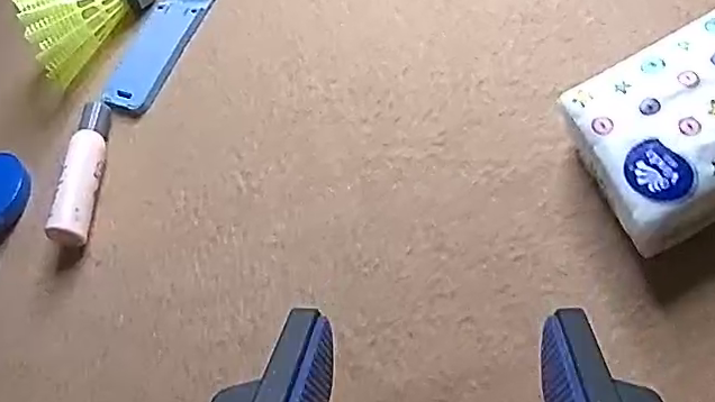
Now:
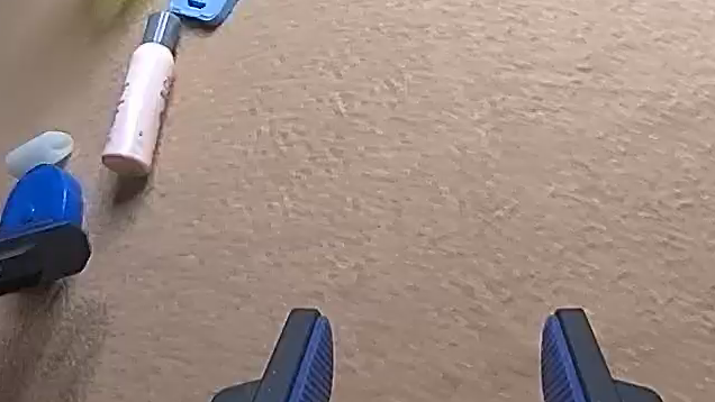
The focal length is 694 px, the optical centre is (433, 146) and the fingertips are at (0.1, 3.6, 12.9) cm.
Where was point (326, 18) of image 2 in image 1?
[230, 107]
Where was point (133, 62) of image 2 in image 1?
[71, 146]
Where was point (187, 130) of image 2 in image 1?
[116, 207]
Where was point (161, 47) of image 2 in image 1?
[94, 133]
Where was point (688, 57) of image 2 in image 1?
[526, 128]
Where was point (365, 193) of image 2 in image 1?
[260, 258]
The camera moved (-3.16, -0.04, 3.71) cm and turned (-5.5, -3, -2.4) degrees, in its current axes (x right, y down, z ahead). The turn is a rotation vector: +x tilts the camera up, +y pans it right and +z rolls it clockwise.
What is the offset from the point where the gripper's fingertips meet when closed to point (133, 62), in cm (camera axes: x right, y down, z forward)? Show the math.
Match in image 1: (71, 146)
Lens distortion: too large to triangulate
Depth by eye ≈ 27.1 cm
Right of the camera ≈ -12.6 cm
Down from the camera ≈ -3.5 cm
From the fingertips = (right, down, depth) - fingertips = (-12.6, -3.5, 27.1) - (0.1, 3.6, 12.9) = (-12.7, -7.1, 14.2) cm
Would the fingertips close on that exact spot? no
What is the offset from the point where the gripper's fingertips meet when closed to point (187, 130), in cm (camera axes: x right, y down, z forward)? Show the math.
Match in image 1: (116, 207)
Lens distortion: too large to triangulate
Depth by eye ≈ 26.5 cm
Right of the camera ≈ -9.8 cm
Down from the camera ≈ -0.6 cm
From the fingertips = (right, down, depth) - fingertips = (-9.8, -0.6, 26.5) - (0.1, 3.6, 12.9) = (-9.9, -4.2, 13.6) cm
Would the fingertips close on that exact spot? no
